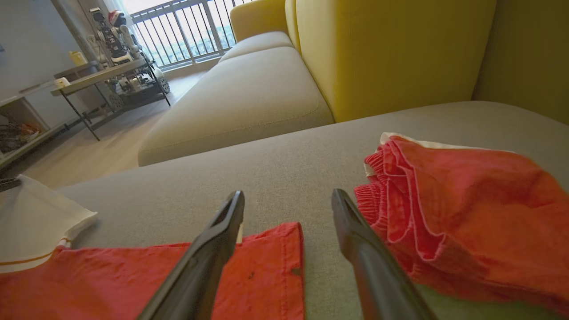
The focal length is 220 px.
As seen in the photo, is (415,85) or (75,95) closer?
(415,85)

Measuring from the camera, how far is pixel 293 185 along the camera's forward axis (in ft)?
0.865

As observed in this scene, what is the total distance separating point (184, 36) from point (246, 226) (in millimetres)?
4185

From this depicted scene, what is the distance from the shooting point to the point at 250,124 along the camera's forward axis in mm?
571

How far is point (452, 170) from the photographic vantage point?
0.587ft

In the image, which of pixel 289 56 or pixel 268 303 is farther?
pixel 289 56

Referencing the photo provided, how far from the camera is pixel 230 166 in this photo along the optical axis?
0.331 metres

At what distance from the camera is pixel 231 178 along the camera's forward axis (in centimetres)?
30.4

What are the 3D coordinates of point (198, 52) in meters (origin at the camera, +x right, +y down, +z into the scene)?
(-1.408, -2.048, 3.529)

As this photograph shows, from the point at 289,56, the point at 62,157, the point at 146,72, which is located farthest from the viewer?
the point at 146,72

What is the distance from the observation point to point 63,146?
1984 mm

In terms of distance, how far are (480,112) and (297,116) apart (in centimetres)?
36.8

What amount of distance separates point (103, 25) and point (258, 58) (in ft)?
7.408

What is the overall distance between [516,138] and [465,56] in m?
0.264

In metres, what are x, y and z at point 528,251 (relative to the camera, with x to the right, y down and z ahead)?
(0.151, 0.045, 0.128)

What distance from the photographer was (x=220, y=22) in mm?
3309

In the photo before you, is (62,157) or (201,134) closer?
(201,134)

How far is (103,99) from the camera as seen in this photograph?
253.4 centimetres

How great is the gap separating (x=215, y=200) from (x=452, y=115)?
396 millimetres

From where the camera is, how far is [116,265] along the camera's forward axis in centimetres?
21.3

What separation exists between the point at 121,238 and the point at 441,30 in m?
0.626

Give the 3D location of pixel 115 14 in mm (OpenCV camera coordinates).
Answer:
(-2048, -1982, 2525)

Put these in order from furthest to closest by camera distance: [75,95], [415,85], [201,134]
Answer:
[75,95] → [201,134] → [415,85]
